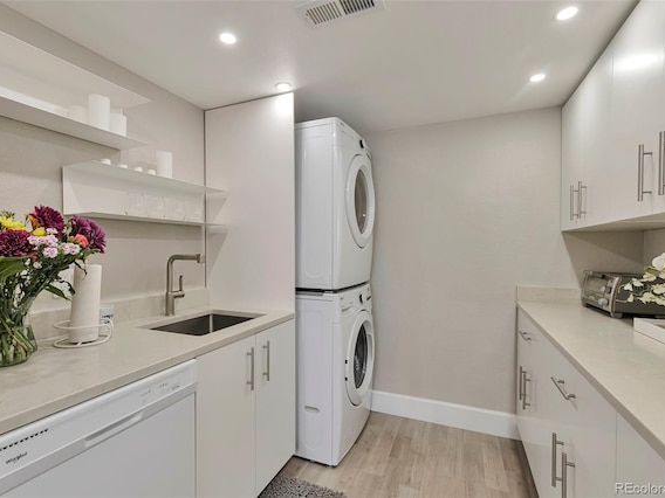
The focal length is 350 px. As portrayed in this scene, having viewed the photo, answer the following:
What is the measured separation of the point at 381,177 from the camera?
2788 millimetres

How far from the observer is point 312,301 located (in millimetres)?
2057

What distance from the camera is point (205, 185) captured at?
226cm

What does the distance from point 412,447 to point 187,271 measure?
1831mm

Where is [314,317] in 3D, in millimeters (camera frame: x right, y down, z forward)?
(-111, 405, 2056)

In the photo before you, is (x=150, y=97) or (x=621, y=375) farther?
(x=150, y=97)

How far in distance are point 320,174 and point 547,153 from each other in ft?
5.07

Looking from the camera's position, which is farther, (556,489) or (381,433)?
(381,433)

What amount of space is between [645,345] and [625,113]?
89 cm

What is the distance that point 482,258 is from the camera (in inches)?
99.9

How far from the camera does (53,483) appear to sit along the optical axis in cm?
82

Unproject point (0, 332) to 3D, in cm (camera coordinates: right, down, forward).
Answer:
(-102, 26, 102)

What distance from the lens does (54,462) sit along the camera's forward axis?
2.69 feet

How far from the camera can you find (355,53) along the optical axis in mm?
1654

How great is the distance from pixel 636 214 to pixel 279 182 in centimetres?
163

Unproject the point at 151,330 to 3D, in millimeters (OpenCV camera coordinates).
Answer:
(-830, 372, 1554)

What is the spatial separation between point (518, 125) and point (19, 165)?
279 cm

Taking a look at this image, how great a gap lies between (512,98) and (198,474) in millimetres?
2585

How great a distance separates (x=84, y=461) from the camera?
0.89 m

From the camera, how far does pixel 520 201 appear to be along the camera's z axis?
245cm

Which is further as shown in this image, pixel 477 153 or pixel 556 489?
pixel 477 153

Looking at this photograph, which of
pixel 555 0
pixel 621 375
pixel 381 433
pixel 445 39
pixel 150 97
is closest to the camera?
pixel 621 375

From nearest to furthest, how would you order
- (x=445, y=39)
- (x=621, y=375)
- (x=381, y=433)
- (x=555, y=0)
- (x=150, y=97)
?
(x=621, y=375)
(x=555, y=0)
(x=445, y=39)
(x=150, y=97)
(x=381, y=433)
